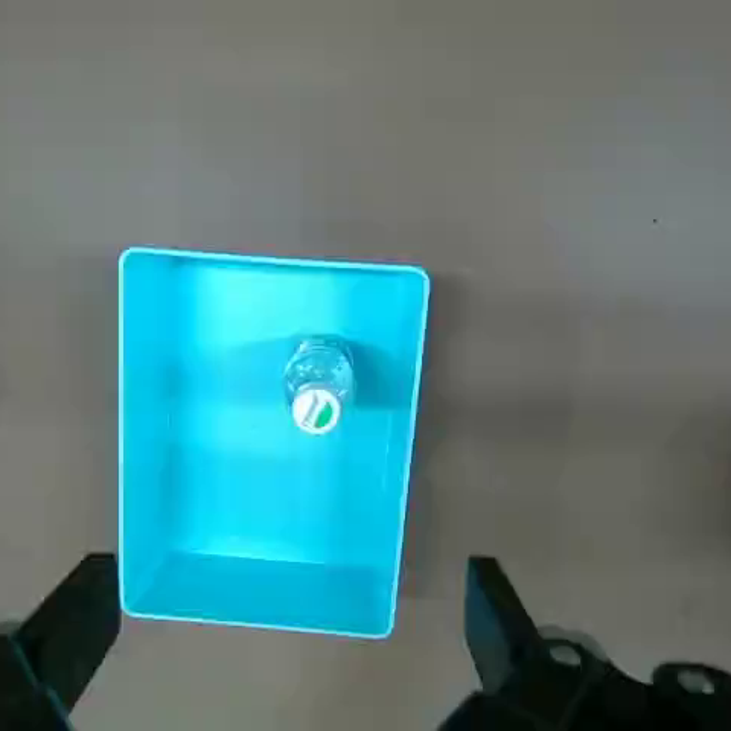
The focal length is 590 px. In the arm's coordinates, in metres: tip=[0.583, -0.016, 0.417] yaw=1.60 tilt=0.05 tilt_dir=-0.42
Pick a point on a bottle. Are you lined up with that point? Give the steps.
Bottle: pixel (322, 386)
Going straight down, the gripper lands at: (330, 376)
Gap right in the image ≈ -0.005 m
Gap up in the image ≈ -0.003 m
Image right, in the arm's axes = (cos(yaw), sin(yaw)) = (cos(1.60), sin(1.60)) = (-0.029, 1.000)
Image up, in the arm's axes = (-sin(yaw), cos(yaw)) = (-1.000, -0.029)
Move = gap right × image right + gap up × image up = -0.005 × (-0.029, 1.000) + (-0.003) × (-1.000, -0.029) = (0.003, -0.005) m
Target = tip + move = (0.583, -0.016) + (0.003, -0.005) = (0.586, -0.021) m
Length of the move = √(0.003² + (-0.005)²) = 0.006 m
Lined up (within 0.02 m)? 0.006 < 0.02, so yes
